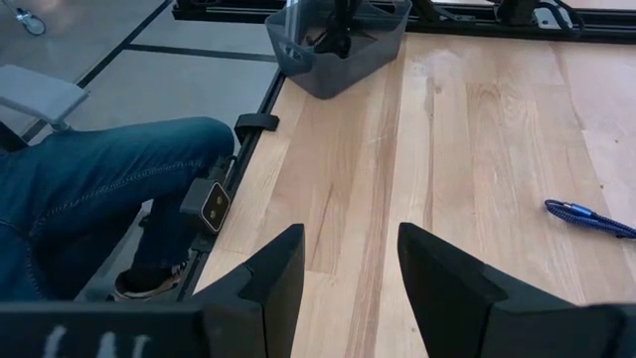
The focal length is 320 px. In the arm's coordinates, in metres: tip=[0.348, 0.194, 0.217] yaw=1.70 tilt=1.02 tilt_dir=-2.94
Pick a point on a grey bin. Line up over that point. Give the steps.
Grey bin: at (325, 74)
Where the gripper would land: (360, 354)
Error right in the picture: about -0.020 m
Error up in the picture: about 0.339 m
Picture right, in the arm's axes = (cos(yaw), sin(yaw)) = (cos(1.70), sin(1.70)) = (-0.129, 0.992)
Picture up, in the arm's axes = (-sin(yaw), cos(yaw)) = (-0.992, -0.129)
Move = error right * picture right + error up * picture up = -0.020 * (-0.129, 0.992) + 0.339 * (-0.992, -0.129) = (-0.334, -0.064) m
Goal = tip + move = (0.348, 0.194) + (-0.334, -0.064) = (0.014, 0.130) m
Length of the move = sqrt((-0.334)^2 + (-0.064)^2) = 0.340 m
Already lined up (within 0.02 m)? 0.340 >= 0.02, so no
